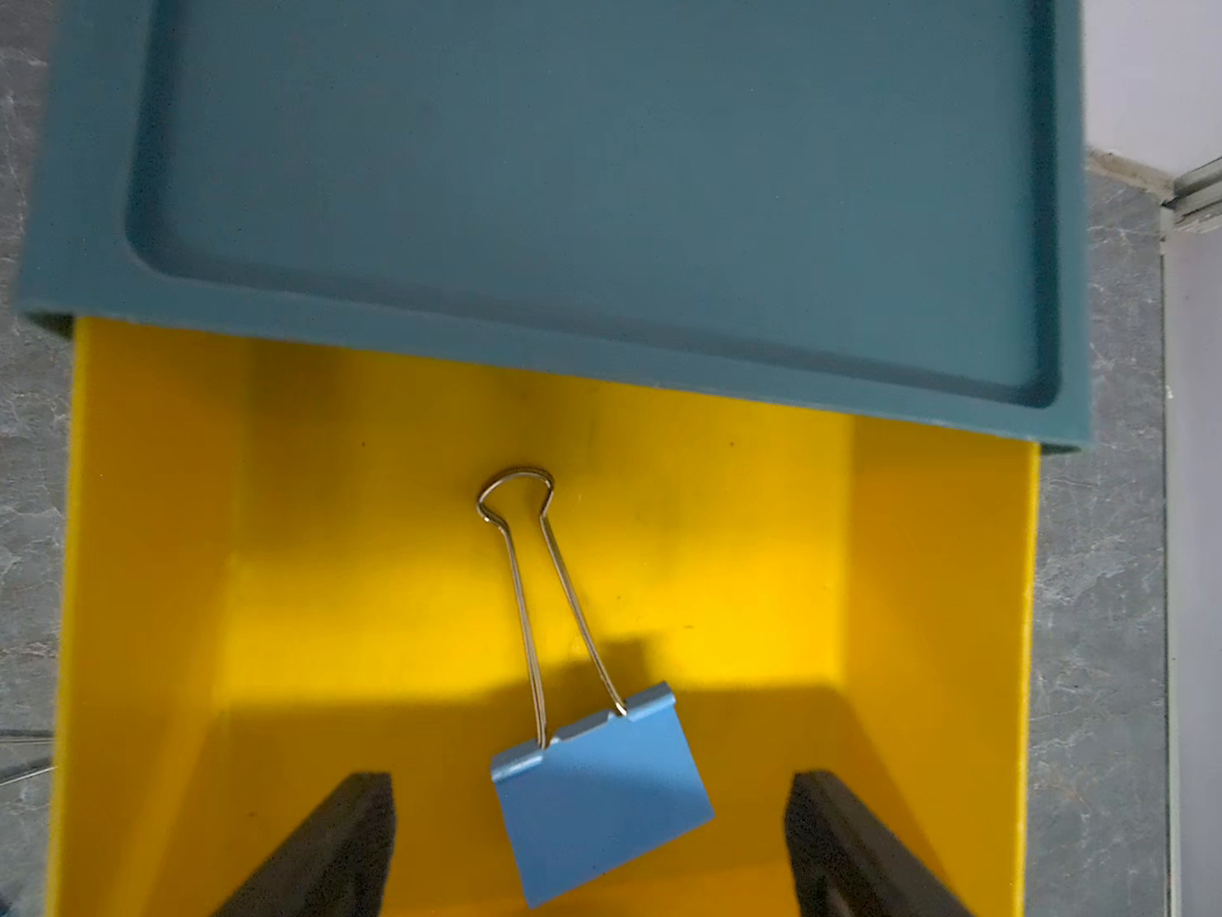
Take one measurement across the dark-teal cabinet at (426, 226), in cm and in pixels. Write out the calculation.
Physical size ≈ 18.4 cm
Edges: (25, 226), (1084, 226)
Size in the image = 1084 - 25 = 1059 px
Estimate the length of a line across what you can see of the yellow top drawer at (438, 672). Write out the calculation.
Physical size ≈ 18.1 cm
Edges: (60, 653), (1026, 704)
Size in the image = √((1026 - 60)² + (704 - 653)²) = 967 px
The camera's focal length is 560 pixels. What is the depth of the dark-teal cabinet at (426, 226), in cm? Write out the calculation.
Depth = focal length · physical size / size in the image = 560 · 18.4 / 1059 = 9.7 cm
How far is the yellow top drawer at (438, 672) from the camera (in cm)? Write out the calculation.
Depth = focal length · physical size / size in the image = 560 · 18.1 / 967 = 10.5 cm
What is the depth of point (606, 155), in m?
0.092
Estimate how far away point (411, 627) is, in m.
0.140
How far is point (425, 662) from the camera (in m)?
0.141
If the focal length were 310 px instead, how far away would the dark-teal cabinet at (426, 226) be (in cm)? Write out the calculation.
Depth = focal length · physical size / size in the image = 310 · 18.4 / 1059 = 5.4 cm
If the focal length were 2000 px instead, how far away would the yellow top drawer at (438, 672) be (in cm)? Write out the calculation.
Depth = focal length · physical size / size in the image = 2000 · 18.1 / 967 = 37.4 cm
